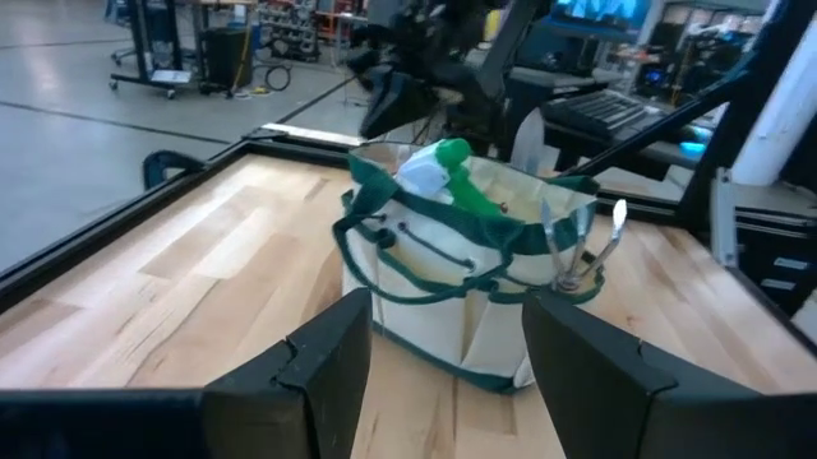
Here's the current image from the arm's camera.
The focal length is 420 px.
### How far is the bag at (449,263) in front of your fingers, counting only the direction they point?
About 0.146 m along the axis.

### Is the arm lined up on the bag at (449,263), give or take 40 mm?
no

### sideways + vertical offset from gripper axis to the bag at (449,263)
It's 0.014 m to the right and 0.054 m down.

